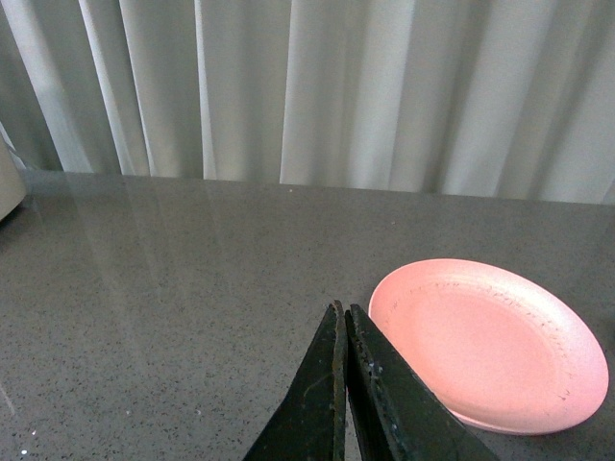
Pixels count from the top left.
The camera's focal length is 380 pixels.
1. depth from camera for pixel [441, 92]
62.7 centimeters
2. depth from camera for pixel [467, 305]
44.7 centimeters
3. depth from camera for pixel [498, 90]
60.3 centimeters
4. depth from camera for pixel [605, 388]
32.5 centimeters
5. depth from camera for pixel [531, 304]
43.6 centimeters
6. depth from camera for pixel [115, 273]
50.7 centimeters
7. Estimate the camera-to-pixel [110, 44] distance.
62.6 centimeters
